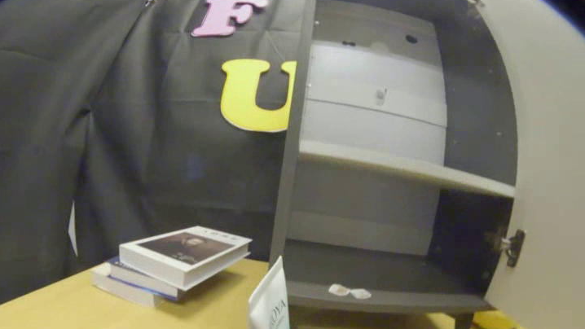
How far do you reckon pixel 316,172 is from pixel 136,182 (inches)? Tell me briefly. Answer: Just about 24.4 inches.
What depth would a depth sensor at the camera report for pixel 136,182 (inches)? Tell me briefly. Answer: Estimated at 30.9 inches.
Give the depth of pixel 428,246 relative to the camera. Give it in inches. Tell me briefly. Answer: It's 22.5 inches away.
